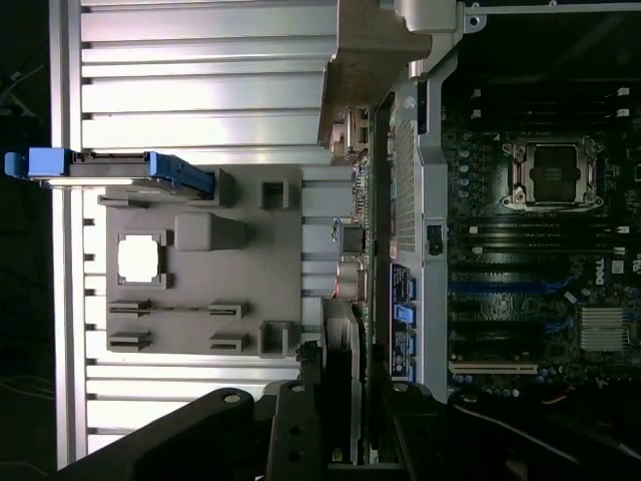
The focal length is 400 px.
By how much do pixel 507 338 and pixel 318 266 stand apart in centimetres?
21.0

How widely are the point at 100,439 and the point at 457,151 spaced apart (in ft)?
1.677

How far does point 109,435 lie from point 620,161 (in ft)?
2.067

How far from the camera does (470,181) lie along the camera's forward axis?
40.4cm

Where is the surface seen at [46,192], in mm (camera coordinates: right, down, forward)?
(-917, -177, 1311)

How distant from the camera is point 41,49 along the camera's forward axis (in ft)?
4.303

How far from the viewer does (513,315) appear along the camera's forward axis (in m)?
0.405

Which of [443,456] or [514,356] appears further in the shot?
[514,356]

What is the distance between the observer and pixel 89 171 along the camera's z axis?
0.285m

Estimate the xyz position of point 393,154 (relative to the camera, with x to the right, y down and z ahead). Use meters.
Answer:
(0.073, -0.090, 0.392)

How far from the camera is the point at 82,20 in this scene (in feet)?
1.454

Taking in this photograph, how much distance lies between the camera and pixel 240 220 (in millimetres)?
431

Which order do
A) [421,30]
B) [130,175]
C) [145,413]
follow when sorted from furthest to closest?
[145,413]
[130,175]
[421,30]

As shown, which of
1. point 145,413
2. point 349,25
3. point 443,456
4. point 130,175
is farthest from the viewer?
point 145,413

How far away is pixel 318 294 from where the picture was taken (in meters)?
0.433

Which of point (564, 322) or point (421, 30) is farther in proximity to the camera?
point (564, 322)

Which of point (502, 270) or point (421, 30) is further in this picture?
point (502, 270)

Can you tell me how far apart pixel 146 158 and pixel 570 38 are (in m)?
0.332

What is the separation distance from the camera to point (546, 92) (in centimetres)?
39.7

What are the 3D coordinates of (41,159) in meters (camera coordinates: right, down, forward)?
(-0.200, -0.062, 0.280)

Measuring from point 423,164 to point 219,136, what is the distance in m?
0.260

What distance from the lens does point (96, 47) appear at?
0.444m

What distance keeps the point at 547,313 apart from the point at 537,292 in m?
0.025
